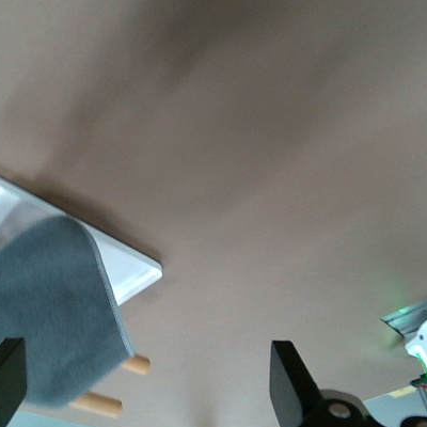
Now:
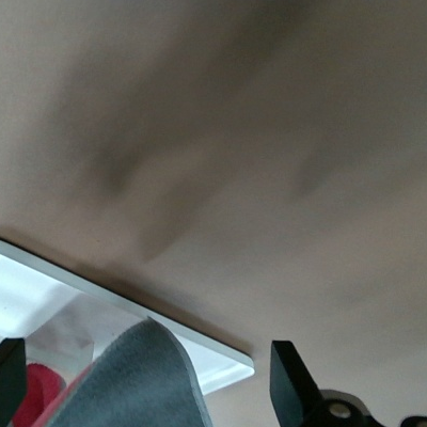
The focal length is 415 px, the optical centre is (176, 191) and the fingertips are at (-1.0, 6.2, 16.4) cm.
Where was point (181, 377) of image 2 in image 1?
[88, 254]
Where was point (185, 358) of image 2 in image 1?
[93, 242]
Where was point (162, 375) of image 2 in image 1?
[74, 250]
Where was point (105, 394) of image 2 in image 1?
[28, 257]
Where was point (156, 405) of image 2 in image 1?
[69, 271]
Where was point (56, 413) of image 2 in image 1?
out of view
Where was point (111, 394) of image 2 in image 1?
[33, 258]
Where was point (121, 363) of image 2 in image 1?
[41, 237]
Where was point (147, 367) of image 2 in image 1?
[62, 243]
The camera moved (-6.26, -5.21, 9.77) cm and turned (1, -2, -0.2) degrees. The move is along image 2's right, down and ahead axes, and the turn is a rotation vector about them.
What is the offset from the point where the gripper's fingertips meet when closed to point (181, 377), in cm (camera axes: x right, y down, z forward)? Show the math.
Match in image 1: (88, 254)
Lens distortion: small
Without the rotation = (88, 254) rotated by (-1, 2, 0.2) degrees = (103, 261)
Parallax in y = 261 − 377 = -116 px
Pixels from centre = 261 − 191 = 70 px
Depth = (focal length × move down − pixels from centre × move ahead) / parallax = (415 × (-5.21) − 70 × 9.77) / (-116) = (-2162.15 − 683.9) / (-116) = -2846.05 / (-116) = 24.5 cm
Right of the camera = (x − centre x) × depth / focal length = (181 − 176) × 24.5 / 415 = 0.3 cm
Down from the camera = (y − centre y) × depth / focal length = (377 − 191) × 24.5 / 415 = 11.0 cm
Offset = (right, down, depth) − fingertips = (0.3, 11.0, 24.5) − (-1.0, 6.2, 16.4) = (1.3, 4.8, 8.1) cm
Between the fingers? no
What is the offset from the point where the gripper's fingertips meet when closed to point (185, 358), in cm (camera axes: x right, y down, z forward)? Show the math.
Match in image 1: (93, 242)
Lens distortion: small
Without the rotation = (93, 242) rotated by (-1, 2, 0.2) degrees = (108, 249)
Parallax in y = 249 − 358 = -109 px
Pixels from centre = 249 − 191 = 58 px
Depth = (focal length × move down − pixels from centre × move ahead) / parallax = (415 × (-5.21) − 58 × 9.77) / (-109) = (-2162.15 − 566.66) / (-109) = -2728.81 / (-109) = 25.0 cm
Right of the camera = (x − centre x) × depth / focal length = (185 − 176) × 25.0 / 415 = 0.5 cm
Down from the camera = (y − centre y) × depth / focal length = (358 − 191) × 25.0 / 415 = 10.1 cm
Offset = (right, down, depth) − fingertips = (0.5, 10.1, 25.0) − (-1.0, 6.2, 16.4) = (1.5, 3.9, 8.6) cm
Between the fingers? no
